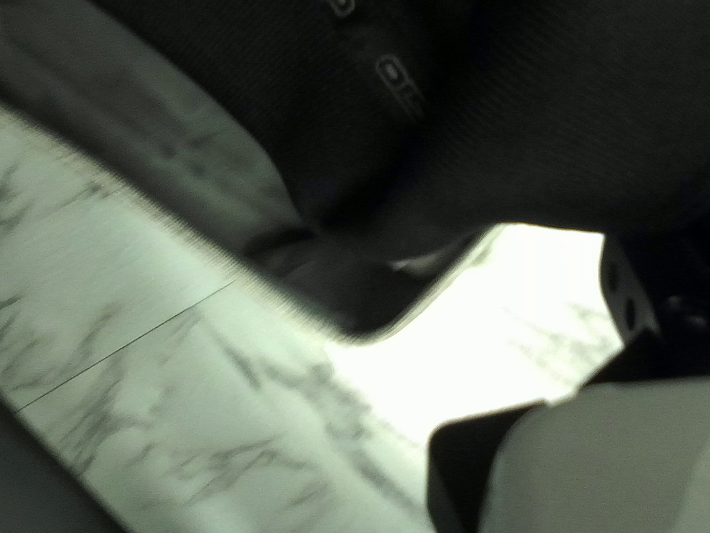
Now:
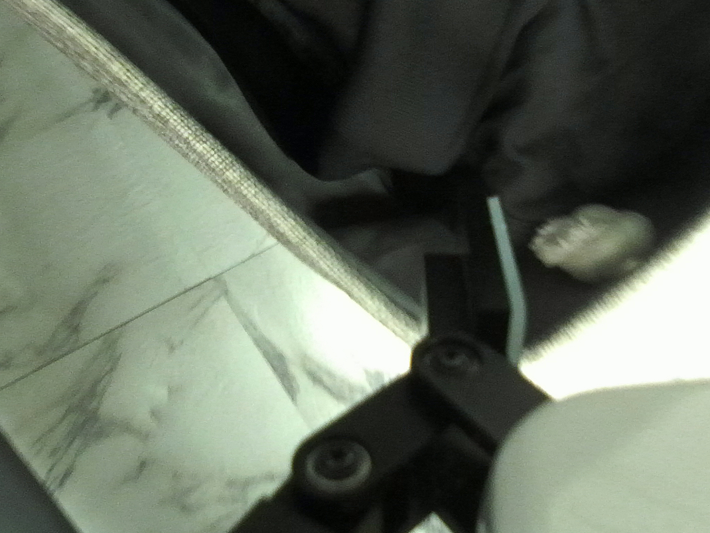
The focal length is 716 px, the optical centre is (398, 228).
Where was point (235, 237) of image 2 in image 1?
[204, 278]
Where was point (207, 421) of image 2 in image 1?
[194, 411]
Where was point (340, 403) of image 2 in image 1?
[290, 390]
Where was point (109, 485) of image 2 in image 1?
[123, 465]
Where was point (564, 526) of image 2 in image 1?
on the gripper
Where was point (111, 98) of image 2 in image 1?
[101, 188]
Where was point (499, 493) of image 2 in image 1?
on the gripper
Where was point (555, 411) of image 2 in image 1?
on the gripper
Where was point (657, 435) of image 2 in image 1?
on the gripper
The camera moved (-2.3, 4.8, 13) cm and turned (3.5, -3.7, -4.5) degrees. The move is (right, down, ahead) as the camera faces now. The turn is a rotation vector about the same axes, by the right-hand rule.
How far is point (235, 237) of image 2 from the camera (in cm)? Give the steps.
In image 1: (204, 278)
Lens distortion: small
Corrected for the turn = (204, 278) rotated by (-3.5, 3.7, 4.5) degrees = (247, 308)
Shift in y = 308 - 237 = 71 px
Pixels from centre = 308 - 228 = 80 px
Depth = (focal length × move down - pixels from centre × move ahead) / shift = (716 × 4.8 - 80 × 13) / 71 = (3436.8 - 1040) / 71 = 2396.8 / 71 = 33.8 cm
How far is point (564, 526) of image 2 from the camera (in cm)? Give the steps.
In image 1: it moves with the camera, so can't triangulate
Depth by eye ≈ 6.4 cm
